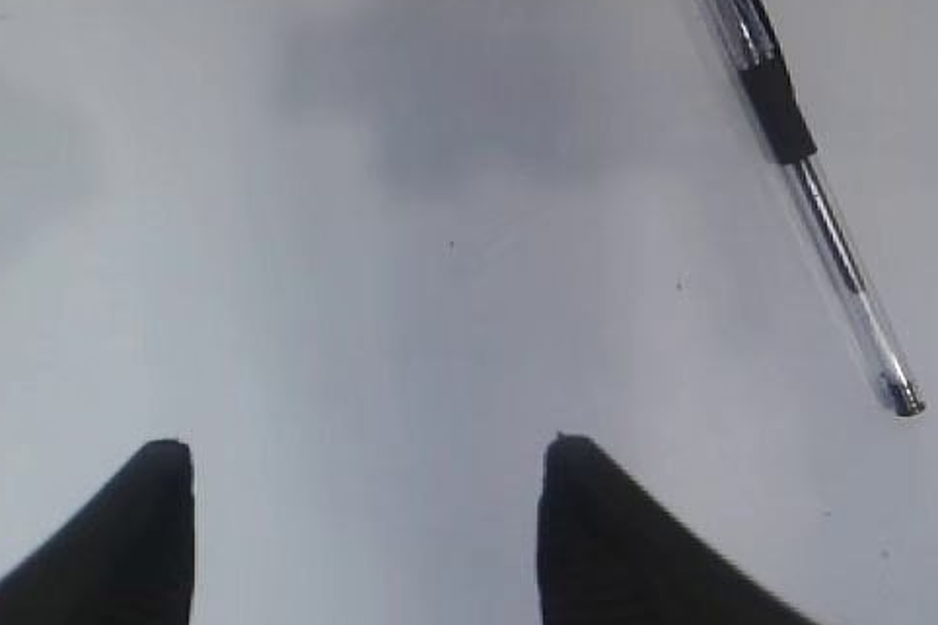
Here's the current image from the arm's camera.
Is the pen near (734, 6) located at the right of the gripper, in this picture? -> Yes.
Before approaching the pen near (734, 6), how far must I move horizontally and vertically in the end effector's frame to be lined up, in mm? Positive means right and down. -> (104, -41)
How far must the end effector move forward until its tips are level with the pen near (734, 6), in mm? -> 176
